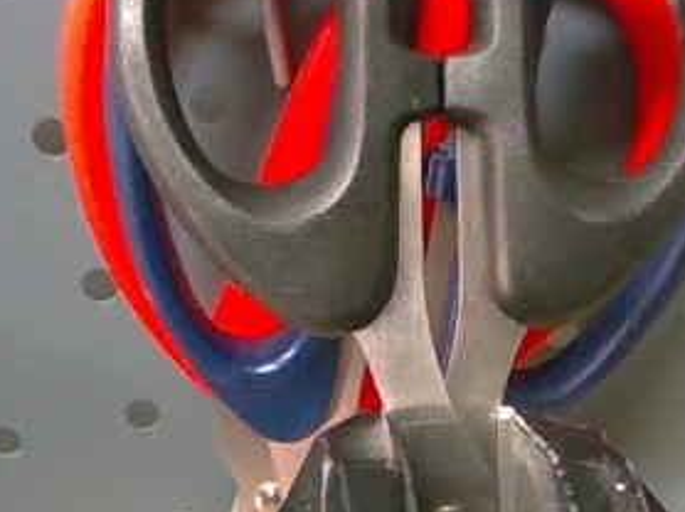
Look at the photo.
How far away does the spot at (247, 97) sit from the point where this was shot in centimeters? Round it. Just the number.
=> 15
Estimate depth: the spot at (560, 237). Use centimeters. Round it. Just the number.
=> 9
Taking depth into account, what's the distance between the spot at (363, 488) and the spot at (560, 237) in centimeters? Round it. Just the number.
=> 3
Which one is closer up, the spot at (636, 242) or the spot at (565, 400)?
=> spot at (636, 242)
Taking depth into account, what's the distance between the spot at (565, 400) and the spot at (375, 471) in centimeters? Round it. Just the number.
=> 5
